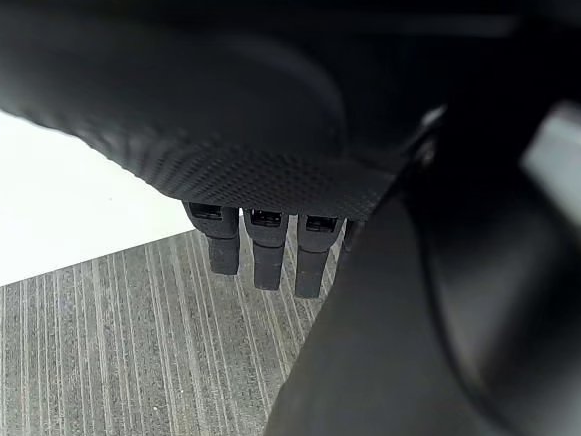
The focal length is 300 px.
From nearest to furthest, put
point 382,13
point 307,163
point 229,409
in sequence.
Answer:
point 382,13 < point 307,163 < point 229,409

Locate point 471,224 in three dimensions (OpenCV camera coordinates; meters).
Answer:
(0.034, 0.001, 0.056)

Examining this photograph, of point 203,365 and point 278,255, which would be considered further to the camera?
point 203,365

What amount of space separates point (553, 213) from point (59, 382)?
0.505 metres

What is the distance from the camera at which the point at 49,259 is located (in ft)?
1.445

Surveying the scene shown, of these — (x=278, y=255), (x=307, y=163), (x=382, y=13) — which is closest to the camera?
(x=382, y=13)

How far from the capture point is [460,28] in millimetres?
44

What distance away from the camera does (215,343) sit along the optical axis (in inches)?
15.21

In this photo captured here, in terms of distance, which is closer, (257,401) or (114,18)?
(114,18)

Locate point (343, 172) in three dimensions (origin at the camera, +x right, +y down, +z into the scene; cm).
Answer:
(1.1, -1.0, 6.6)

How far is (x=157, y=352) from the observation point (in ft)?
1.262

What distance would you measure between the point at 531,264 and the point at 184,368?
0.412 meters

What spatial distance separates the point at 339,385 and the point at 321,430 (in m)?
0.011

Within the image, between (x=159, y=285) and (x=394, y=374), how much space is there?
16.46 inches

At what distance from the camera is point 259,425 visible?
0.349 metres

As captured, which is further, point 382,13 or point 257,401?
point 257,401

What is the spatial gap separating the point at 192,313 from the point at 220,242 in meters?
0.316

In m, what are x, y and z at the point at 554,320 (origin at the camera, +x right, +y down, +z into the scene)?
(0.042, 0.016, 0.045)

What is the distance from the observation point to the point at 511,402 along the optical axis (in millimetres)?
44

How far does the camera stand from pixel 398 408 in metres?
0.053

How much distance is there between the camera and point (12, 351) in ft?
1.266

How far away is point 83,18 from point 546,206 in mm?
78

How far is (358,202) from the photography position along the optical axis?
74 mm
